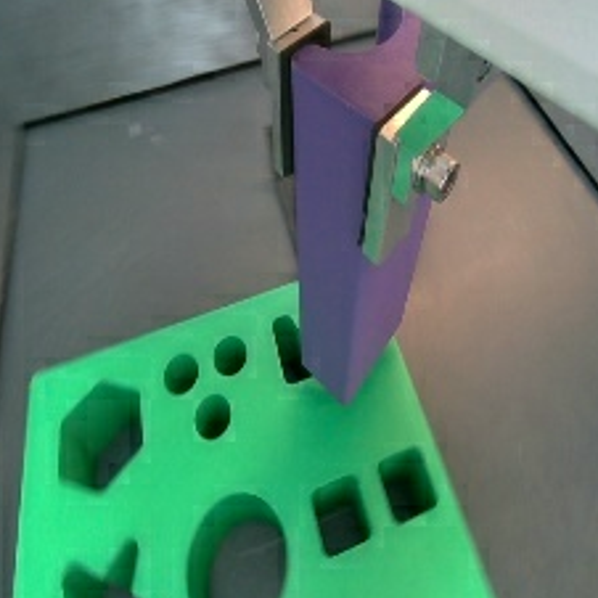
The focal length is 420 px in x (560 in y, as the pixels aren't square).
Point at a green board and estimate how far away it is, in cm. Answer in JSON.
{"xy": [141, 456], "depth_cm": 24.0}
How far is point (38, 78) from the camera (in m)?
0.454
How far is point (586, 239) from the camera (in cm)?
36.5
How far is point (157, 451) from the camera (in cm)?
24.1
